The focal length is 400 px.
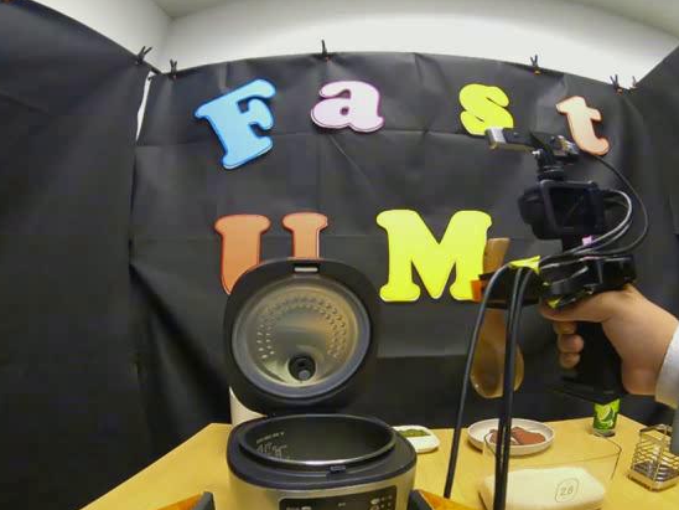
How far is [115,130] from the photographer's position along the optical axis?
40.03 inches

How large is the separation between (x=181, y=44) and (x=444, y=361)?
1591 mm

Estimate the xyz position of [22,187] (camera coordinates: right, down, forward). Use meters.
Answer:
(-0.739, -0.231, 0.710)

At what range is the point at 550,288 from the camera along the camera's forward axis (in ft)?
0.917

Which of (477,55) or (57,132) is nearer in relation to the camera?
(57,132)

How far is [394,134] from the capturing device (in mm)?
1175

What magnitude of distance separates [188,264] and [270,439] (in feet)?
2.359

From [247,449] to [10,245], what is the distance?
0.770 metres

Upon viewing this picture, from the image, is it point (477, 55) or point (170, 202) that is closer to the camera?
point (170, 202)

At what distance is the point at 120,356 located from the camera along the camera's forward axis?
93.4 centimetres

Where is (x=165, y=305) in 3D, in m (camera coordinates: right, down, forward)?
(-0.483, 0.145, 1.013)

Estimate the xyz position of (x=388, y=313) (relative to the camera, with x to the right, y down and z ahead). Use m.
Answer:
(0.135, 0.178, 1.064)

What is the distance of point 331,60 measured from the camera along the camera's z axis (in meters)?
1.229

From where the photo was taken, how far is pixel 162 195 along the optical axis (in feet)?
3.607

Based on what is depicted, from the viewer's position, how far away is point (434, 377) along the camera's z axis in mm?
1007

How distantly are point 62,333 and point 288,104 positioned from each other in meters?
0.998

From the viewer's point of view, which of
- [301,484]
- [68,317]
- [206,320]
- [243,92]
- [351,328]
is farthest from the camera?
[243,92]

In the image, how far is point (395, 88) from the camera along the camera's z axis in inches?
47.40

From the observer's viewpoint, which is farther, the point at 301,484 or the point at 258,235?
the point at 258,235

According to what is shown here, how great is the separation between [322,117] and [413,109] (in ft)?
0.941

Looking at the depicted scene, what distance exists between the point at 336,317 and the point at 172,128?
39.82 inches

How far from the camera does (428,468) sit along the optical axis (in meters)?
0.617

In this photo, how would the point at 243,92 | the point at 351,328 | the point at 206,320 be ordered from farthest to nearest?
the point at 243,92, the point at 206,320, the point at 351,328
